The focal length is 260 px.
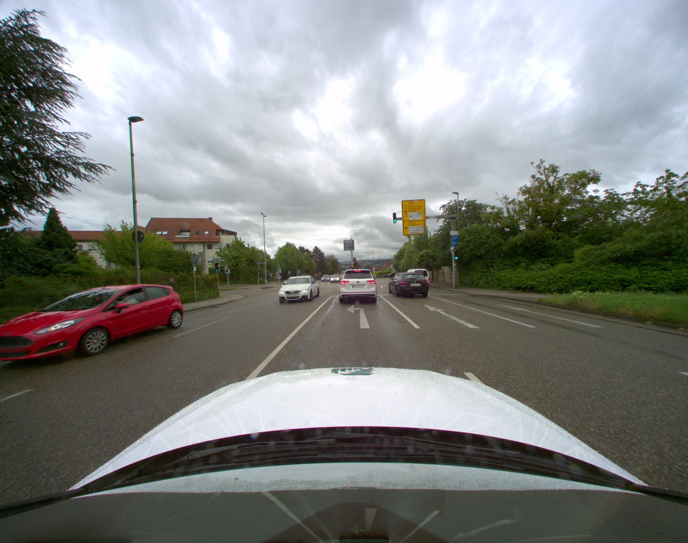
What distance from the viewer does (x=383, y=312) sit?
9.42m

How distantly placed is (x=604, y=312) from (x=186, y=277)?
1951cm

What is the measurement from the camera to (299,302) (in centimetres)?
1395

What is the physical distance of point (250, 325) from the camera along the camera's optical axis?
776cm

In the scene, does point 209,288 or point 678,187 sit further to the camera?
point 209,288

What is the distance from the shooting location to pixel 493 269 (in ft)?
64.2

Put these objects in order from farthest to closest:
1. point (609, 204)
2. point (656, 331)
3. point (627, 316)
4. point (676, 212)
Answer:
point (609, 204)
point (676, 212)
point (627, 316)
point (656, 331)

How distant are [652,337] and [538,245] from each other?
15033mm

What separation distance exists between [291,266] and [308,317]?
64573 millimetres

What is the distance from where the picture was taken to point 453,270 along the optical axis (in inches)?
971

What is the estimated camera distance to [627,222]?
1481cm

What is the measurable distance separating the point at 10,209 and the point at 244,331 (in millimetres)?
9169

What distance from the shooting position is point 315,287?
1592cm

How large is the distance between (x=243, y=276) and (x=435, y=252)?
34166 millimetres

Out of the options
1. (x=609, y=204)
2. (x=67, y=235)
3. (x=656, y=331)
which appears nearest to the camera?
(x=656, y=331)

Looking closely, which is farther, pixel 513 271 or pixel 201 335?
pixel 513 271

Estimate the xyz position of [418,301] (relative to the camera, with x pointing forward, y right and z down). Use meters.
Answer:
(12.36, 3.36, 1.52)

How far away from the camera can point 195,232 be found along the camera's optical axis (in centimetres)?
5389

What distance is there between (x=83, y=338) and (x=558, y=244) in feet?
72.8

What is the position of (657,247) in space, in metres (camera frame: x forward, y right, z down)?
(11.54, 13.82, -0.99)

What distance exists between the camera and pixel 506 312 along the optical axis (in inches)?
359

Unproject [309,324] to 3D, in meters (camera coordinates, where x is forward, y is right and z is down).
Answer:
(7.32, -1.12, 1.54)

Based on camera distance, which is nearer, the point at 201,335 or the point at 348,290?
the point at 201,335
